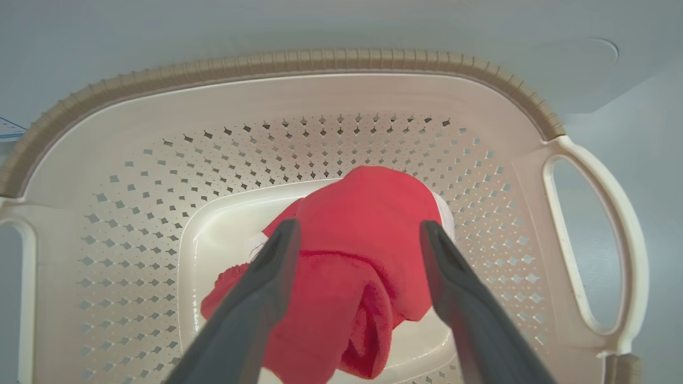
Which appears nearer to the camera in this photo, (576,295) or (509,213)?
(576,295)

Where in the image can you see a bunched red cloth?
(365, 208)

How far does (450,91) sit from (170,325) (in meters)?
0.251

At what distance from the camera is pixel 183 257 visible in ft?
0.827

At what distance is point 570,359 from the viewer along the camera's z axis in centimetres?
12.7

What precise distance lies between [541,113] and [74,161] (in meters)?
0.255

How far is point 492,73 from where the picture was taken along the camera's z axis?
0.155m

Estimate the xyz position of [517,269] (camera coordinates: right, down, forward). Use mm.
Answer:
(96, 42, 158)

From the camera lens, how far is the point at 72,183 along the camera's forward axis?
0.190 metres

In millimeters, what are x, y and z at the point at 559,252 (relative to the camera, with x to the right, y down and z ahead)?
(102, 28, 134)

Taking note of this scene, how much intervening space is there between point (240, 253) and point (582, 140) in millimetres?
372

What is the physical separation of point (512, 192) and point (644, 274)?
0.224ft

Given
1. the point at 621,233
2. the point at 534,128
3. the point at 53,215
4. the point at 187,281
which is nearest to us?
the point at 621,233

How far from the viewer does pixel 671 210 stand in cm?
30.6

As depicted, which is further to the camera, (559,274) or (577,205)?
(577,205)

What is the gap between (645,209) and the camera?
0.997ft

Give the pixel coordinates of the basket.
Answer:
(276, 62)

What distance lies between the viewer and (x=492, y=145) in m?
0.170

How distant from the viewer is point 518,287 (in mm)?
158
